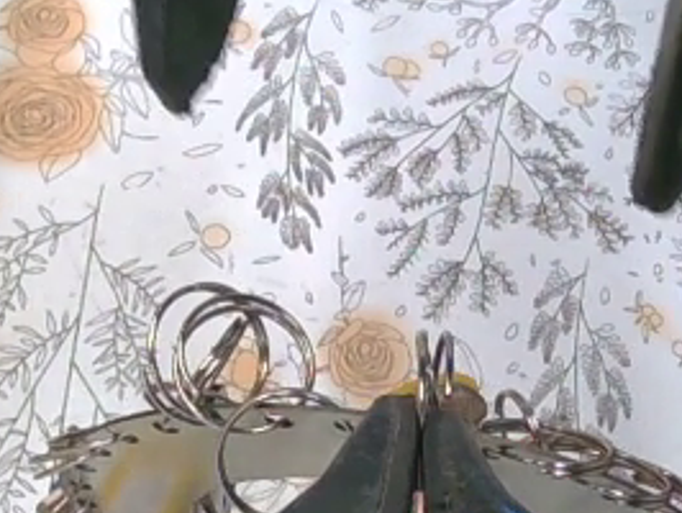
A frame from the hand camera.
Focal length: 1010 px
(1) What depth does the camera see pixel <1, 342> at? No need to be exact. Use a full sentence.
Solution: Seen from the camera, pixel <1, 342> lies at a depth of 0.31 meters.
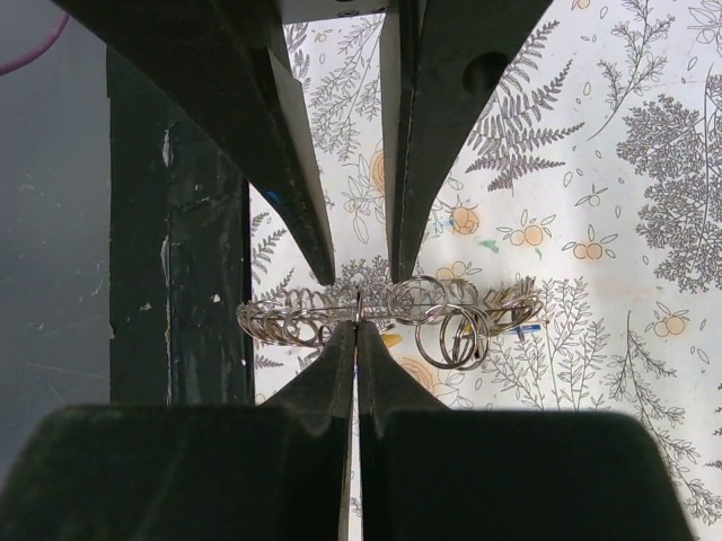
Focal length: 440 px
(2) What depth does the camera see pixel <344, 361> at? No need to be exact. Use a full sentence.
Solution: Seen from the camera, pixel <344, 361> lies at a depth of 0.10 meters.
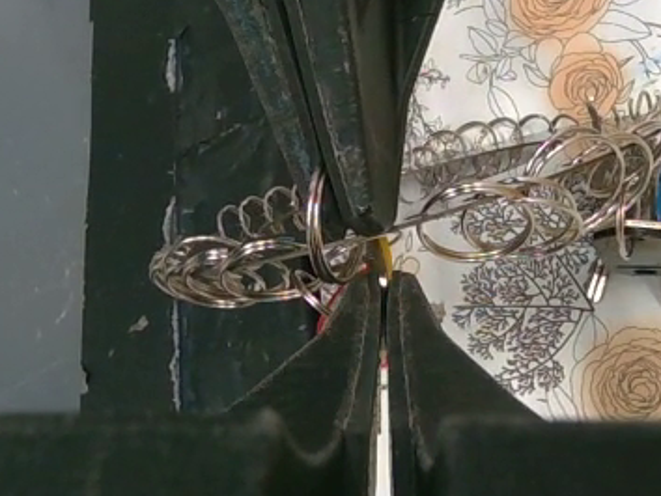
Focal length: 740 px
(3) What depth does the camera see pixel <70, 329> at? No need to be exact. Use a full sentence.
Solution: Seen from the camera, pixel <70, 329> lies at a depth of 0.35 meters.
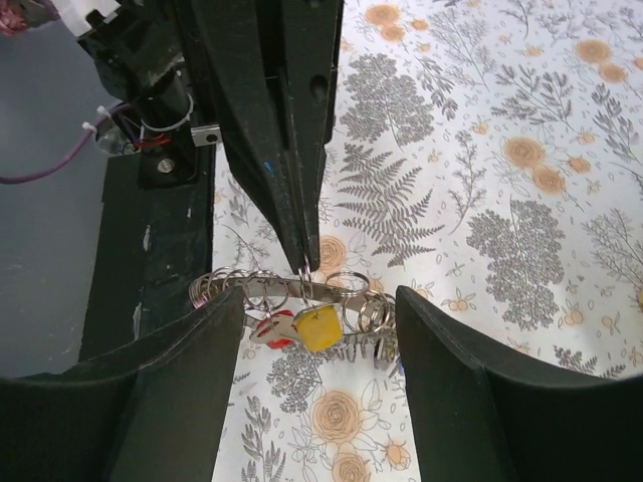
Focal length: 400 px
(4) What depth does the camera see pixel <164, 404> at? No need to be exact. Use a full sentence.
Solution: Seen from the camera, pixel <164, 404> lies at a depth of 0.08 meters.
